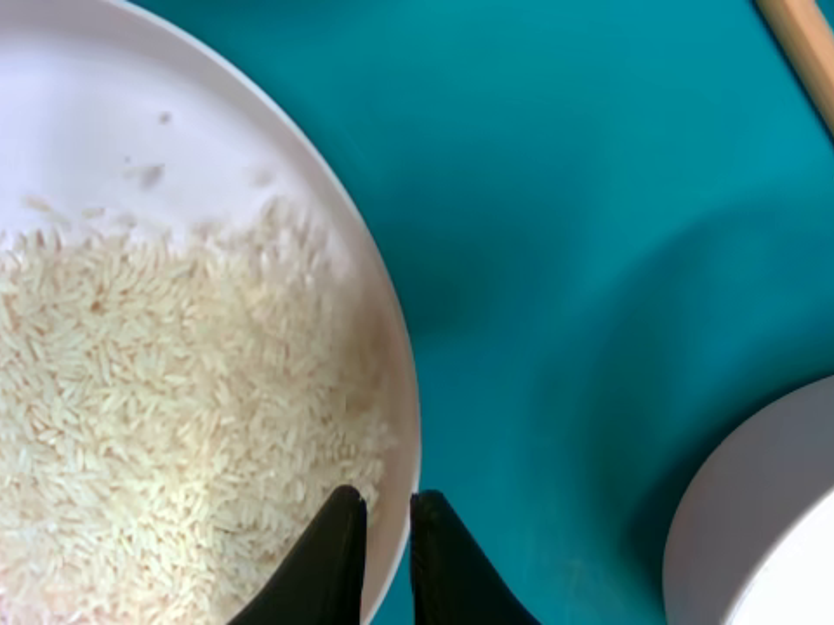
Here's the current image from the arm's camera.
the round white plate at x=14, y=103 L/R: left
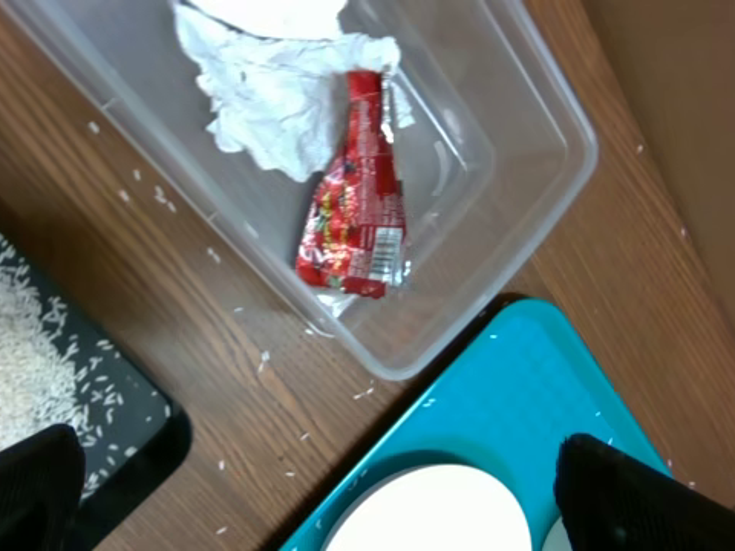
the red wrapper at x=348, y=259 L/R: right
